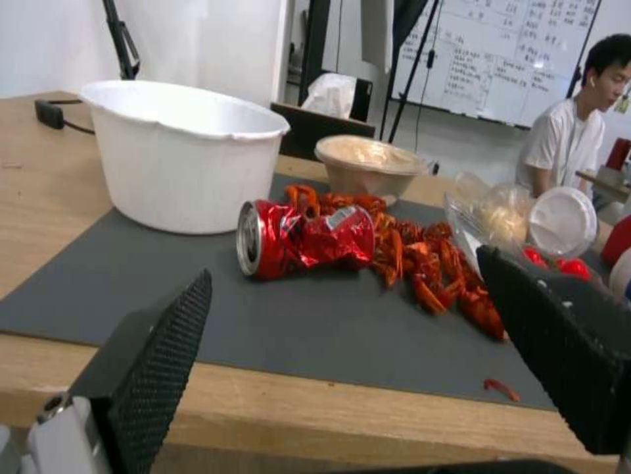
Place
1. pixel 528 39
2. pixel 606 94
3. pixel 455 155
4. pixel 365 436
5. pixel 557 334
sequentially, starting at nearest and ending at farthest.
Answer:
pixel 557 334
pixel 365 436
pixel 606 94
pixel 528 39
pixel 455 155

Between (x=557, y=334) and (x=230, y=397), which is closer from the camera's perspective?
(x=557, y=334)

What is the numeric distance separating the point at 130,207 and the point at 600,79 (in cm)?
213.2

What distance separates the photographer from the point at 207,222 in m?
0.331

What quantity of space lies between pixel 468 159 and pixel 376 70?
104.6cm

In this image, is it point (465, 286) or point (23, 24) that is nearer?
point (465, 286)

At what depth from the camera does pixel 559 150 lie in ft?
5.582

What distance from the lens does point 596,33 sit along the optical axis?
7.818ft

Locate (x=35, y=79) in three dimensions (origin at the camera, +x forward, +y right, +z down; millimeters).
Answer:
(701, -620, -267)

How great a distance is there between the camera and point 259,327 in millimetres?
245

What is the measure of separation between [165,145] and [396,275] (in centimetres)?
23.4

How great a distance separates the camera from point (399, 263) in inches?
12.71

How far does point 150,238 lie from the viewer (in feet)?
1.028

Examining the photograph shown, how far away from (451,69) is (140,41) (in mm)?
2319

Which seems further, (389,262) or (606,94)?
(606,94)

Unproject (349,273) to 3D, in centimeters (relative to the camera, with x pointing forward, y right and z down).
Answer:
(33.5, 3.6, 2.7)

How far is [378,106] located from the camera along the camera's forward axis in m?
2.627

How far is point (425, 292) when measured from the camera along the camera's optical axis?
11.98 inches

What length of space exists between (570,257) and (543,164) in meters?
1.554

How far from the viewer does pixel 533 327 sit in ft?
0.300

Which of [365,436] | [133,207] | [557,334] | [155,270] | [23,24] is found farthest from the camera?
[23,24]

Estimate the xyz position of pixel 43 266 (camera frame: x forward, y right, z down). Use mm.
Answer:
(252, -217, 16)

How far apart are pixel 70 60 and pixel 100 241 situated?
60.3cm
